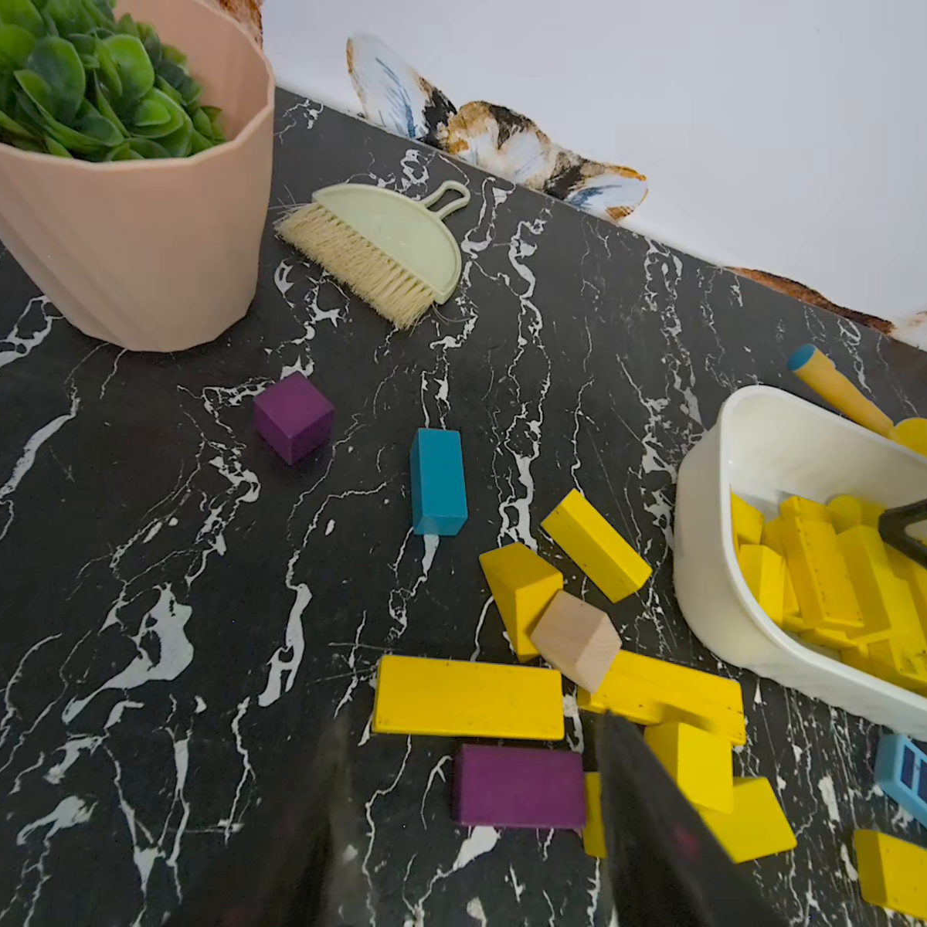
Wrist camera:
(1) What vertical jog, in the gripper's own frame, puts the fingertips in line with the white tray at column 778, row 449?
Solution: down by 71 mm
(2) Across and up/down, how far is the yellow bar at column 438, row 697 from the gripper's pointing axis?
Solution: left by 17 mm, down by 113 mm
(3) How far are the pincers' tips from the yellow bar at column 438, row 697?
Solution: 153 mm
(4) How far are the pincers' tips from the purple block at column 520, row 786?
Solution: 162 mm
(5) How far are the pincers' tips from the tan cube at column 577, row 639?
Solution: 162 mm
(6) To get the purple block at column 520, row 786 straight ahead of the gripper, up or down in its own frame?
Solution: down
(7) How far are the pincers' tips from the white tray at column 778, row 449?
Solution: 336 mm
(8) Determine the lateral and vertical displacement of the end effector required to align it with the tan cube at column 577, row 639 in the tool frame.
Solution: right by 48 mm, down by 98 mm
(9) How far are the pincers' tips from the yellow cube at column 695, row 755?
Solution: 199 mm
